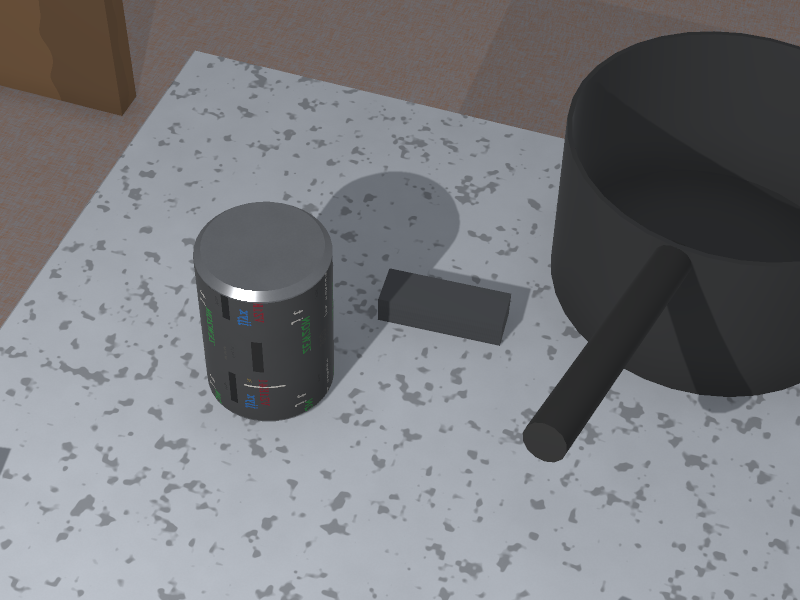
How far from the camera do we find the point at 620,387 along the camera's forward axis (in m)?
0.827

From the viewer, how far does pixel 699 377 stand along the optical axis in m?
0.813

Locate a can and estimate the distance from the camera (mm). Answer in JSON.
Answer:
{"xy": [266, 309], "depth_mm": 727}

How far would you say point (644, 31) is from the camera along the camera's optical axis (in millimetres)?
2541

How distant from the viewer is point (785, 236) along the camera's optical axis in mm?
908

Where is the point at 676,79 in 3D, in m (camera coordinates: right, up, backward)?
(0.175, 0.140, -0.890)

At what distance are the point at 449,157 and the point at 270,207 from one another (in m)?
0.224

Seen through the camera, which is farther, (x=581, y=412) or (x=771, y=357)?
(x=771, y=357)

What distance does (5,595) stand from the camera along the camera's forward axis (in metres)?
0.724

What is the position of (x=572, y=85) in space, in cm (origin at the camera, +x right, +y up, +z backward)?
(29.9, 37.2, -243.4)

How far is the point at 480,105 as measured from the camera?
239.2 centimetres

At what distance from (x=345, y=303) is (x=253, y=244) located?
0.133 m

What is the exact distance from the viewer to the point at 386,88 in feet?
7.924

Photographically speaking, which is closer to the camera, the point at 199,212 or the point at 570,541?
the point at 570,541

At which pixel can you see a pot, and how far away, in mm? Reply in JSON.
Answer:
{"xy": [697, 185], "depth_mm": 938}

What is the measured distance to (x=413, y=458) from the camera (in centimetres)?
78.9

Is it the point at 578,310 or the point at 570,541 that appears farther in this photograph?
the point at 578,310

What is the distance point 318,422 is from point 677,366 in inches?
8.24

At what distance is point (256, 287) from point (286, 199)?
21.0 cm
